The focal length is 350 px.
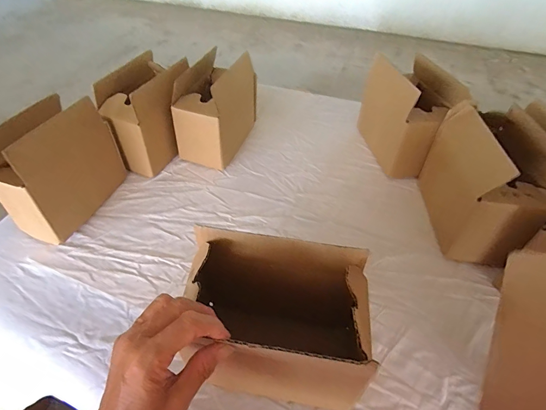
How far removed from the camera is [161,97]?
56.9cm

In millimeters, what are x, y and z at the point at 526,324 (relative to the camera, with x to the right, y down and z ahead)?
(212, 101, 315)

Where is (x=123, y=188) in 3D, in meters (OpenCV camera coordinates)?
(-0.271, -0.030, 0.604)

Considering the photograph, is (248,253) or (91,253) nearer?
(248,253)

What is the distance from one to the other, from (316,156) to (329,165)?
1.34 inches

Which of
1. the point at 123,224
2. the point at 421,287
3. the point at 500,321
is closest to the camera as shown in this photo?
the point at 500,321

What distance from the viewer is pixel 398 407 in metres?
0.39

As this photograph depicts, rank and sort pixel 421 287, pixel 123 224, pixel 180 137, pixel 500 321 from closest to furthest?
pixel 500 321 → pixel 421 287 → pixel 123 224 → pixel 180 137

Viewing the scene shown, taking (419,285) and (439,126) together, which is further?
(439,126)

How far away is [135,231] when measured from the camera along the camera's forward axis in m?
0.53

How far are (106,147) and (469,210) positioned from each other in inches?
22.60

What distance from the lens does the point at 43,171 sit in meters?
0.49

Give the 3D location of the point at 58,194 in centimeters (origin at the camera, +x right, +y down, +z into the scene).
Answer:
(-35.2, -1.7, 53.7)

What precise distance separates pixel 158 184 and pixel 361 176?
0.37m

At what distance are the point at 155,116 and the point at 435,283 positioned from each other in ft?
1.65

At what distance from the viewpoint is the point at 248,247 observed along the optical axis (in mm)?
346

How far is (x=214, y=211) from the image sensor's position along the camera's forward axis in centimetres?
57.7

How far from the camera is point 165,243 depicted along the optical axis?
520 mm

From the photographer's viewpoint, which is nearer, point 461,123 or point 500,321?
point 500,321

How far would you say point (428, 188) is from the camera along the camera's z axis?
0.60 meters

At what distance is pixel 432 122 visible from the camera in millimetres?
574

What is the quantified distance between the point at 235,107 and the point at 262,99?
0.23m

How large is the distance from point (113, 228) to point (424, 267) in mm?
472
